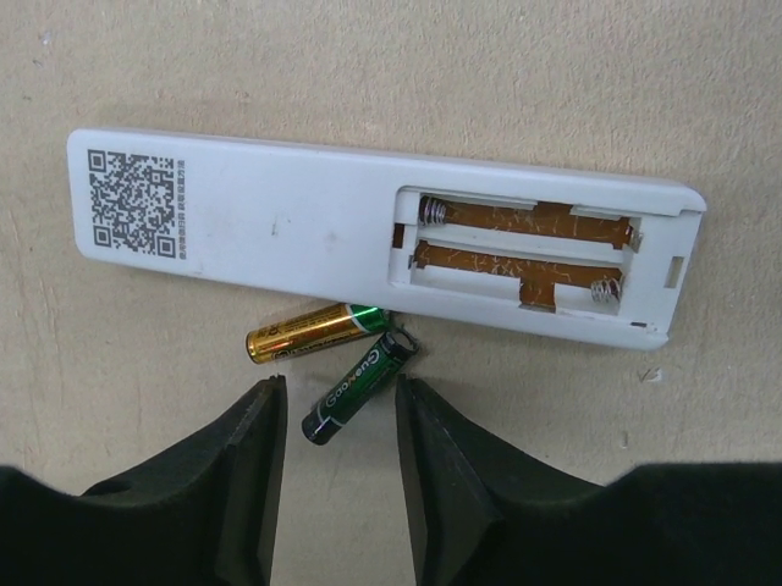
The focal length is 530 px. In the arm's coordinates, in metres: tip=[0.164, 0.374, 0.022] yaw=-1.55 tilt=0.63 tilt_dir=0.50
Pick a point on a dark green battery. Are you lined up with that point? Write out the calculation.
Dark green battery: pixel (395, 347)
Going straight down, the gripper lands at: (345, 391)
Gap right in the image ≈ 0.014 m
Gap up in the image ≈ 0.015 m
Image right, in the arm's axes = (cos(yaw), sin(yaw)) = (cos(-1.55), sin(-1.55)) = (0.021, -1.000)
Image up, in the arm's axes = (-sin(yaw), cos(yaw)) = (1.000, 0.021)
Move = gap right × image right + gap up × image up = 0.014 × (0.021, -1.000) + 0.015 × (1.000, 0.021) = (0.015, -0.014) m
Target = tip + move = (0.164, 0.374) + (0.015, -0.014) = (0.179, 0.360) m
Distance to move = √(0.015² + (-0.014)²) = 0.021 m
Lined up (within 0.02 m)? 0.021 ≥ 0.02, so no
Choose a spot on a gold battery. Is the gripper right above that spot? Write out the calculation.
Gold battery: pixel (345, 322)
Going straight down, the gripper lands at: (345, 391)
Gap right in the image ≈ 0.000 m
Gap up in the image ≈ 0.021 m
Image right, in the arm's axes = (cos(yaw), sin(yaw)) = (cos(-1.55), sin(-1.55)) = (0.021, -1.000)
Image up, in the arm's axes = (-sin(yaw), cos(yaw)) = (1.000, 0.021)
Move = gap right × image right + gap up × image up = 0.000 × (0.021, -1.000) + 0.021 × (1.000, 0.021) = (0.021, 0.000) m
Target = tip + move = (0.164, 0.374) + (0.021, 0.000) = (0.185, 0.374) m
Distance to move = √(0.021² + 0.000²) = 0.021 m
Lined up (within 0.02 m)? 0.021 ≥ 0.02, so no
